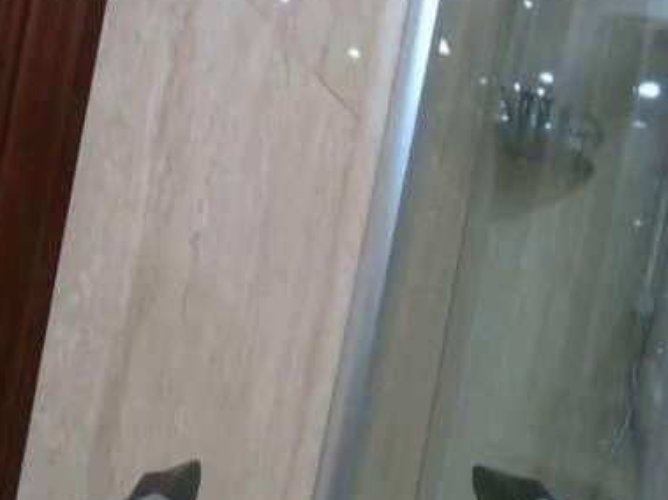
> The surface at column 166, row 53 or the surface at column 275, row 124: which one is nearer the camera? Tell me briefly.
Should be the surface at column 166, row 53.
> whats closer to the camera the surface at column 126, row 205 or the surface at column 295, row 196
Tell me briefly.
That's the surface at column 126, row 205.
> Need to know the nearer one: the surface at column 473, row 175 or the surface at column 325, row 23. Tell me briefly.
I'd say the surface at column 325, row 23.
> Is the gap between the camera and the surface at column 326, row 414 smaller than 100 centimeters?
Yep
